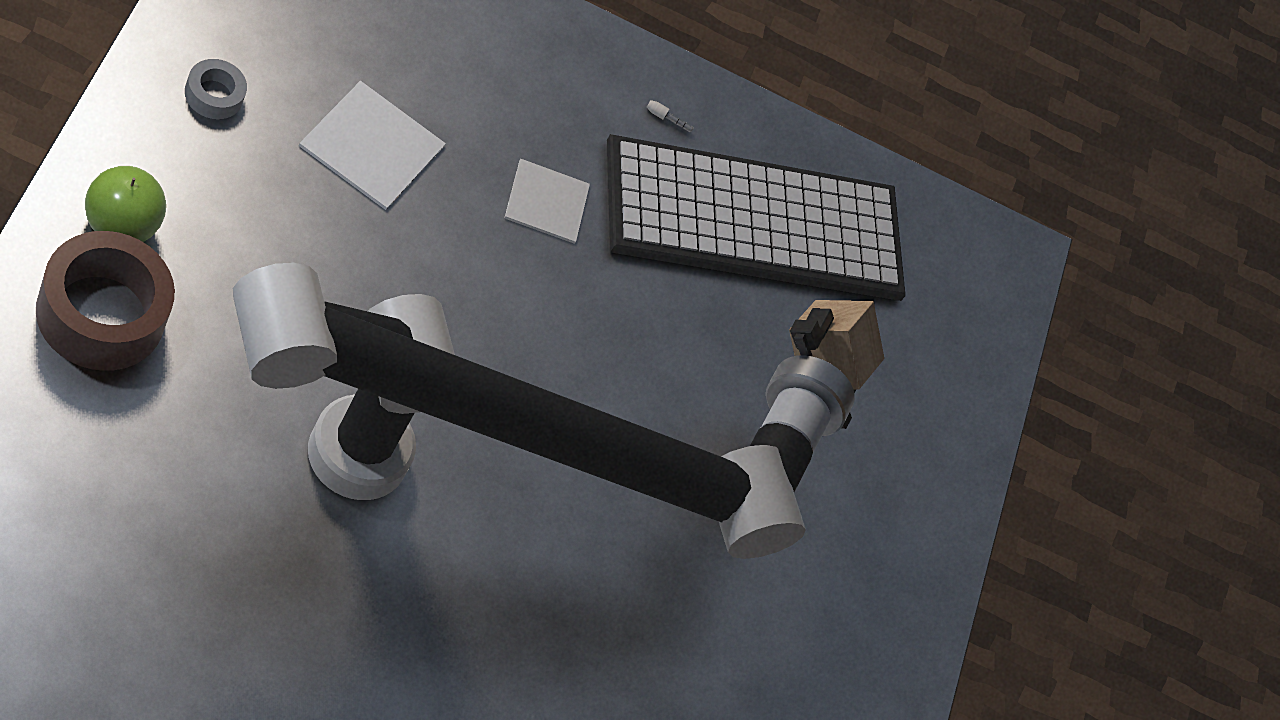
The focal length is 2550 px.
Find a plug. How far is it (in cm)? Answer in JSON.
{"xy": [664, 112], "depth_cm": 249.4}
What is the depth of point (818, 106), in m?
3.683
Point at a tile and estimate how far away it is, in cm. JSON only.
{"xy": [372, 145], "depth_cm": 236.3}
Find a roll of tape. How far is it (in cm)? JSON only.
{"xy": [117, 266], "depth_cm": 218.5}
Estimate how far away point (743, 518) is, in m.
2.099
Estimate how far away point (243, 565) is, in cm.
210.9
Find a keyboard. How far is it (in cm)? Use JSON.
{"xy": [753, 218], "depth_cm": 245.8}
